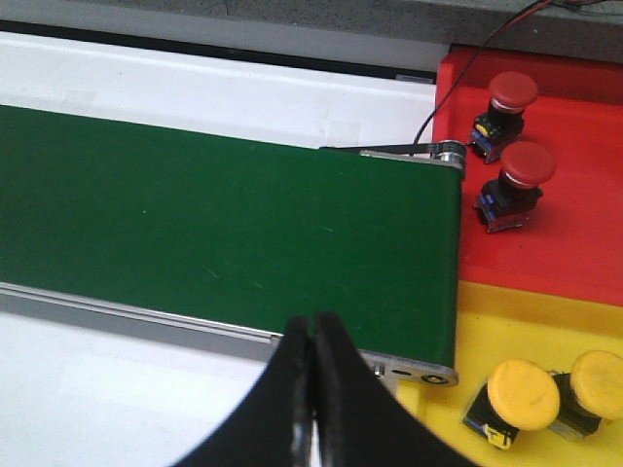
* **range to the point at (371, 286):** 30.9 centimeters.
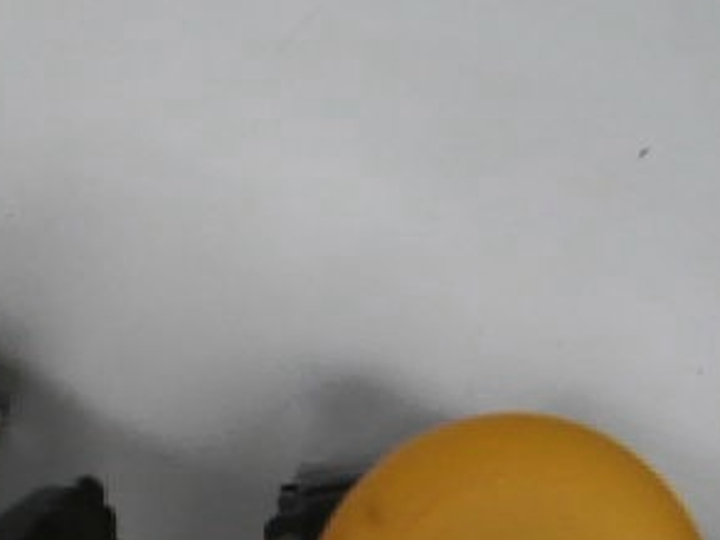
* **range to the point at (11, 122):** 18.5 centimeters.
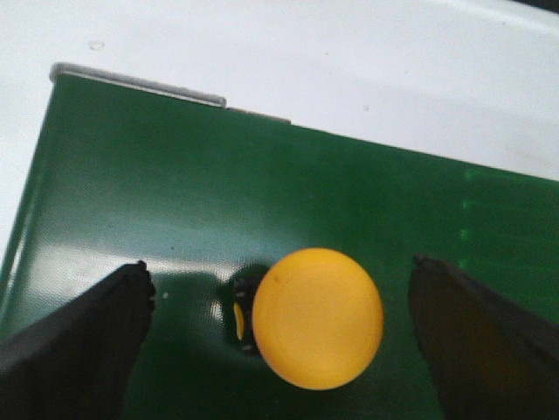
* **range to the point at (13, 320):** 17.3 centimeters.
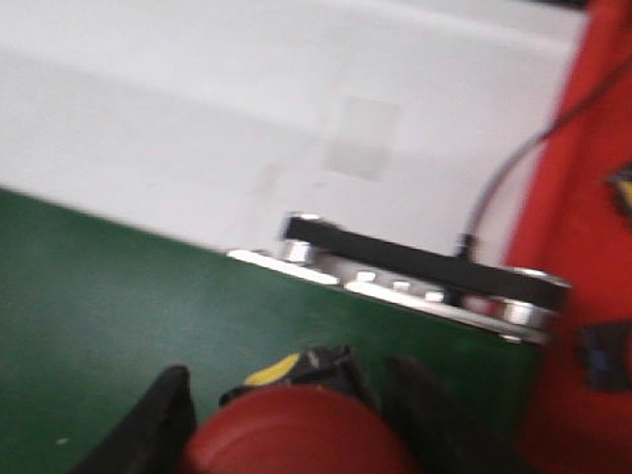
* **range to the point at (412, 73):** 33.1 centimeters.
